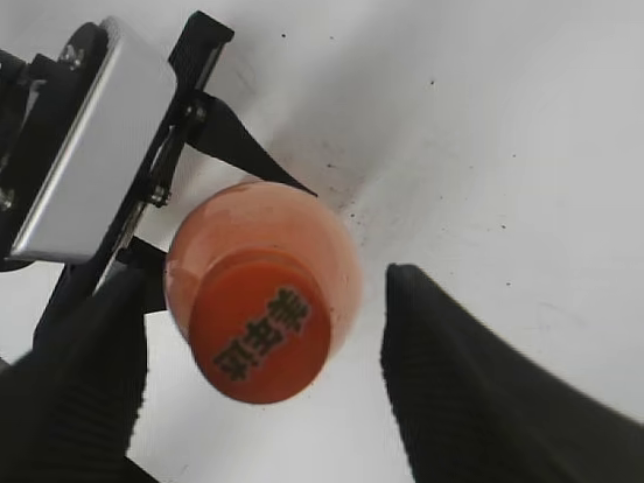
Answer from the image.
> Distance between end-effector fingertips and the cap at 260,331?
It's 7 mm.
